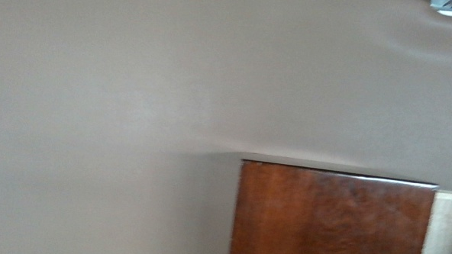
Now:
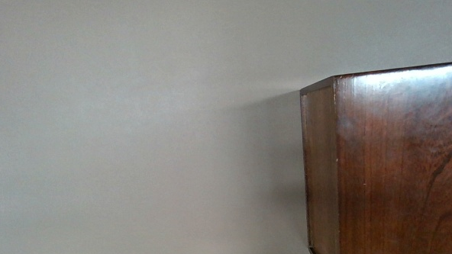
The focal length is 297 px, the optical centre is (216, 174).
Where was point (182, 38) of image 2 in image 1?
[141, 79]
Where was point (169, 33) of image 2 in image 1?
[131, 73]
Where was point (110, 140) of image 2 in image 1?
[54, 158]
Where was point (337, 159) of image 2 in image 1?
[231, 239]
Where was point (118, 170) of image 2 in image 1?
[56, 188]
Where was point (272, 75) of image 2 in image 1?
[218, 134]
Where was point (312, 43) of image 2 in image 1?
[262, 112]
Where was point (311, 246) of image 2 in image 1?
out of view
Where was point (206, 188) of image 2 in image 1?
[135, 225]
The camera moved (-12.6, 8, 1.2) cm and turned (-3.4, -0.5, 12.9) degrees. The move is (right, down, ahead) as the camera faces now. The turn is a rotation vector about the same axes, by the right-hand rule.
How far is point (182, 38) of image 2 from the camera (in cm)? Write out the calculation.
In image 1: (141, 79)
Lens distortion: small
Corrected for the turn = (141, 79) rotated by (3.4, 0.5, -12.9) degrees = (121, 79)
Parallax in x = 121 - 182 = -61 px
Pixels from centre = 121 - 216 = -95 px
Depth = (focal length * move right - pixels from centre * move ahead) / parallax = (297 * (-12.6) - (-95) * 1.2) / (-61) = (-3742.2 - (-114)) / (-61) = -3628.2 / (-61) = 59.5 cm
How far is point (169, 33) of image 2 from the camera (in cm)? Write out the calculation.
In image 1: (131, 73)
Lens distortion: small
Corrected for the turn = (131, 73) rotated by (3.4, 0.5, -12.9) degrees = (109, 75)
Parallax in x = 109 - 169 = -60 px
Pixels from centre = 109 - 216 = -107 px
Depth = (focal length * move right - pixels from centre * move ahead) / parallax = (297 * (-12.6) - (-107) * 1.2) / (-60) = (-3742.2 - (-128.4)) / (-60) = -3613.8 / (-60) = 60.2 cm
